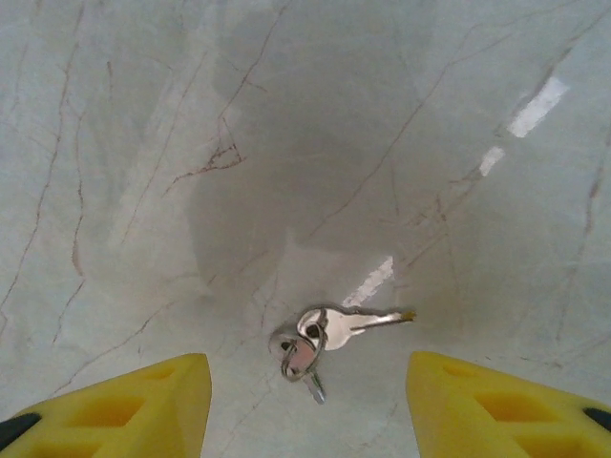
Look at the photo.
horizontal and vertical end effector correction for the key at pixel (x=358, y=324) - 1.4 cm right / 0.6 cm up
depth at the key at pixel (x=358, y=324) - 9.9 cm
